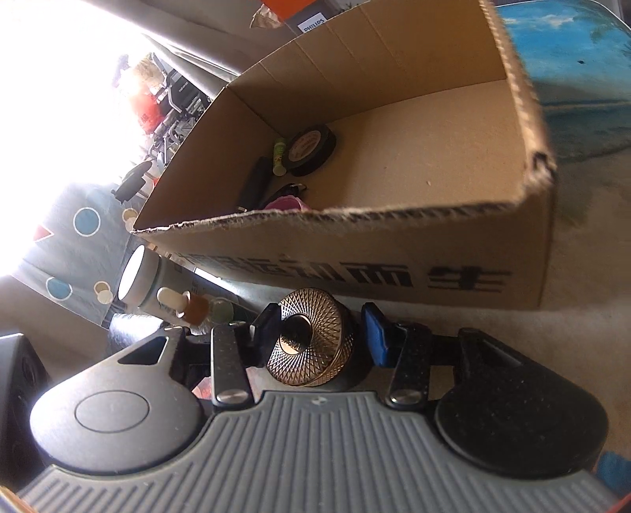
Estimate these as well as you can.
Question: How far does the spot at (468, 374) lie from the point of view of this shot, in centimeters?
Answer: About 6.2 cm.

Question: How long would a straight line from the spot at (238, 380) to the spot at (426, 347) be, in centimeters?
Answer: About 5.3 cm.

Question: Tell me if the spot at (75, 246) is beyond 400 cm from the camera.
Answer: Nope.

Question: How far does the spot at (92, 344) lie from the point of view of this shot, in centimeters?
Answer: About 85.3 cm.

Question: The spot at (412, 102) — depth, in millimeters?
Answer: About 273 mm.

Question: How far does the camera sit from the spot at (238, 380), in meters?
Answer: About 0.064 m.

